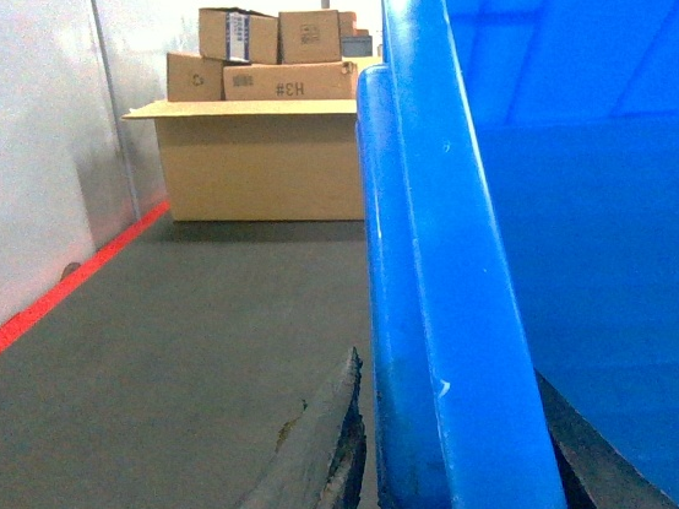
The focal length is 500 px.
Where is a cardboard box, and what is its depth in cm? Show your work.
Pixel: (239, 36)
Endpoints: (199, 33), (277, 37)
Size in pixels = √((277 − 199)² + (37 − 33)²) = 78 px
True size ≈ 15.2 cm
Distance = focal length × true size ÷ size in pixels = 500 × 15.2 ÷ 78 = 97.4 cm
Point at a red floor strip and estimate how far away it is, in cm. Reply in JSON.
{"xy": [3, 337], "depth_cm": 67.0}
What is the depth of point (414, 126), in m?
0.09
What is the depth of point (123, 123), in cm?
107.6
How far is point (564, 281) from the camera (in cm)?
25.3
